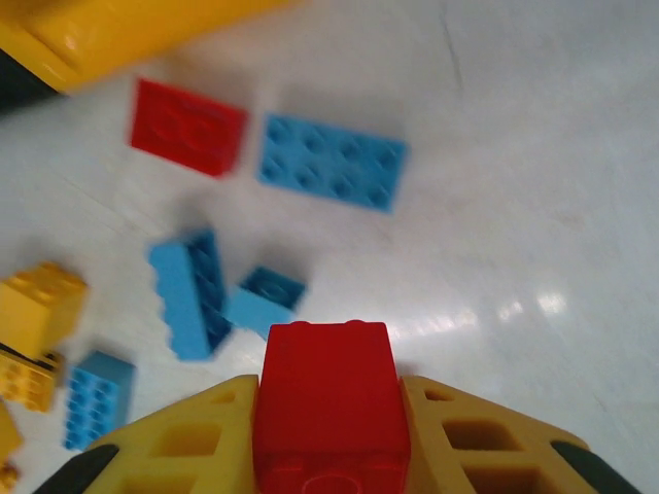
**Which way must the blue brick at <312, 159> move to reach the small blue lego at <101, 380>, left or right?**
left

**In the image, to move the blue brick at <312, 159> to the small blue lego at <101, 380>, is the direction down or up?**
down

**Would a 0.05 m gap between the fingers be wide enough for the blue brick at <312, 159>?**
yes

